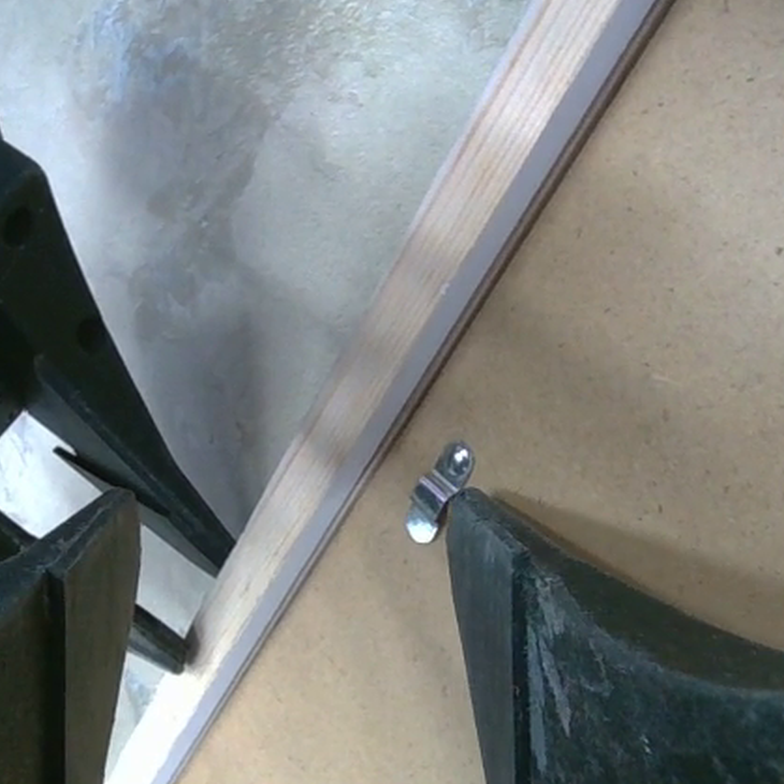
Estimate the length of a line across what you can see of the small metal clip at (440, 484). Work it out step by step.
Actual size ≈ 2.2 cm
Opposite edges: (411, 536), (464, 444)
Size in the image = sqrt((464 - 411)^2 + (536 - 444)^2) = 106 px
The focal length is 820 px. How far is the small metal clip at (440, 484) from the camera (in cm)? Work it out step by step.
Depth = focal length * actual size / size in the image = 820 * 2.2 / 106 = 17.0 cm
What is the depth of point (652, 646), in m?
0.077
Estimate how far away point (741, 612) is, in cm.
11.8
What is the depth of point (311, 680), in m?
0.192
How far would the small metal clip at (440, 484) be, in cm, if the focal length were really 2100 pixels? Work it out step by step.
Depth = focal length * actual size / size in the image = 2100 * 2.2 / 106 = 43.6 cm
